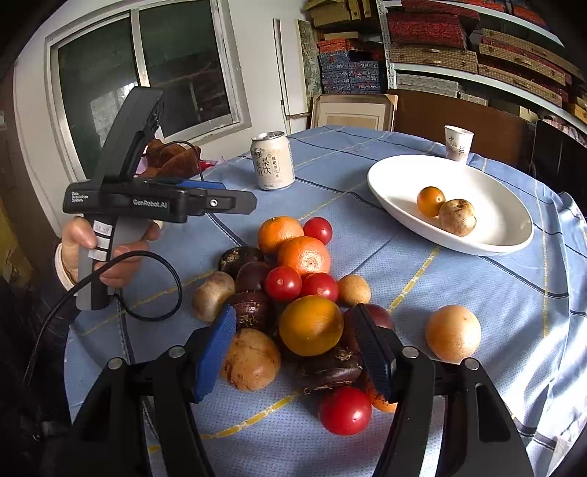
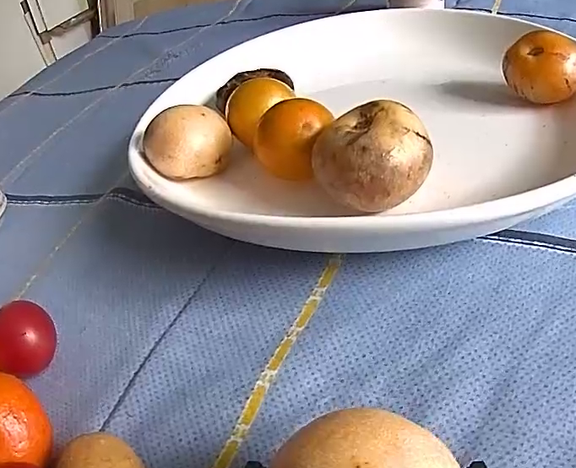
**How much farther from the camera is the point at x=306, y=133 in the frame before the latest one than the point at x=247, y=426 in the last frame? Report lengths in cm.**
48.6 cm

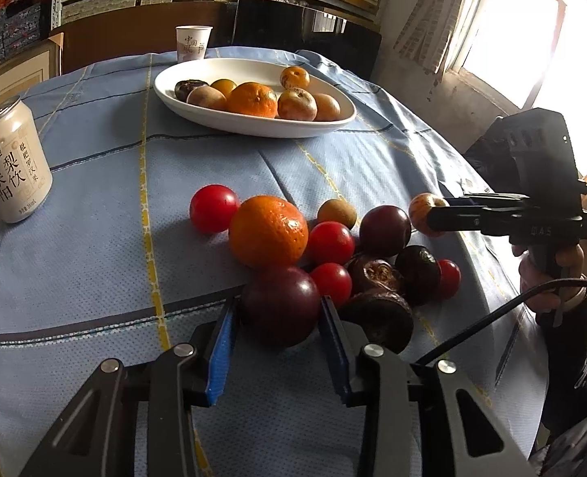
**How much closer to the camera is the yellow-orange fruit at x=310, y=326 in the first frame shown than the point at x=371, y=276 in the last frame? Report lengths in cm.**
2.8 cm

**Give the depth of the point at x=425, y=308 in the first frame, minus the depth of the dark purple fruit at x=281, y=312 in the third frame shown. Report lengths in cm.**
6.2 cm

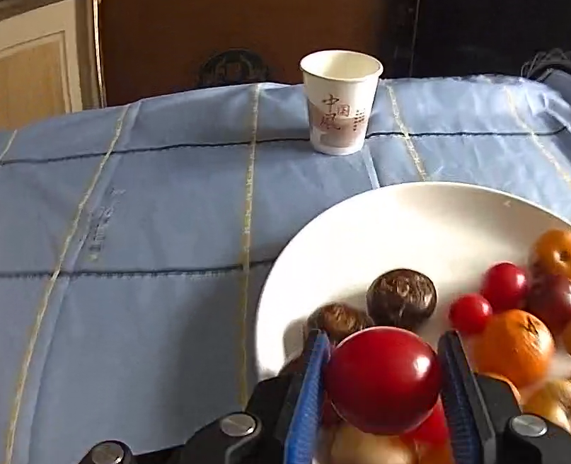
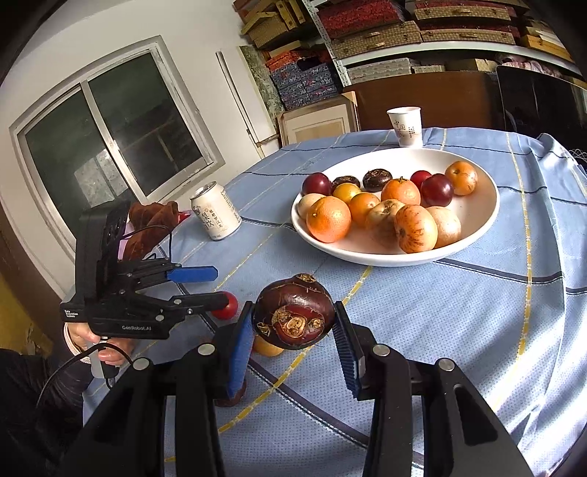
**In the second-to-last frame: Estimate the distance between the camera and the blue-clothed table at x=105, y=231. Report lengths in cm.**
34.5 cm

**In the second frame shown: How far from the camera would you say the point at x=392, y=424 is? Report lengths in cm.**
10.5 cm

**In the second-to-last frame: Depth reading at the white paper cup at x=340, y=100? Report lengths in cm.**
36.4 cm

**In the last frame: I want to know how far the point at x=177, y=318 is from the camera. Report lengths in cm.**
16.7 cm

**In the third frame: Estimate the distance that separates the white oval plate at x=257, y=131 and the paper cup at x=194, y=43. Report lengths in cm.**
33.4 cm

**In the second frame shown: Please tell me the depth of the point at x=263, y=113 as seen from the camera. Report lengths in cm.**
23.5 cm

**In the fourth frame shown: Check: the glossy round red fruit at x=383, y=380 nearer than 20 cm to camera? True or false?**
true

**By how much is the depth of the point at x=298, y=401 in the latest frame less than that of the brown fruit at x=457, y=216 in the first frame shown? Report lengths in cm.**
5.3 cm

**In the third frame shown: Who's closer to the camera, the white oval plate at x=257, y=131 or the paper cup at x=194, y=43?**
the white oval plate

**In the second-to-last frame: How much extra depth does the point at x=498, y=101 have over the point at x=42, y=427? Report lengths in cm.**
25.3 cm

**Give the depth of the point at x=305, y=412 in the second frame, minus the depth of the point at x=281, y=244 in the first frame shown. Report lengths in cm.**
-5.5 cm

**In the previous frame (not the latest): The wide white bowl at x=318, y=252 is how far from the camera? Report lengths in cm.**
27.8 cm

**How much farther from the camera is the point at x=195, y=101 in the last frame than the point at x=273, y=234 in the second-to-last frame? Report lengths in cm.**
80.4 cm

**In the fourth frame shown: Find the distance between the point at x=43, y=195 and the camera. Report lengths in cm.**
38.6 cm

